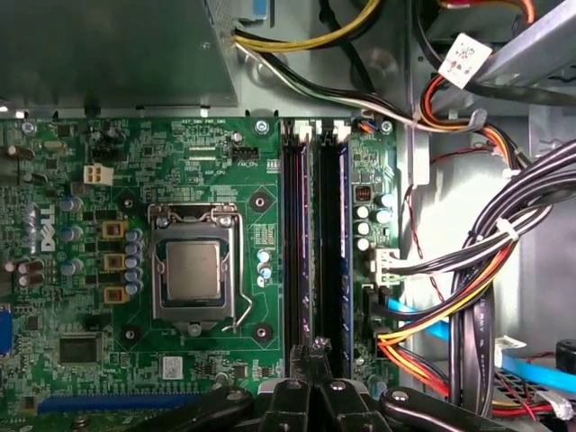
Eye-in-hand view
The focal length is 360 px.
The motherboard at (80, 270) is how far from the processor socket at (193, 275)?
=> 66 mm
Hey, how wide's the processor socket?
=> 30 mm
depth of the processor socket
=> 199 mm
Please report the distance between the lens and the motherboard.
=> 202 mm
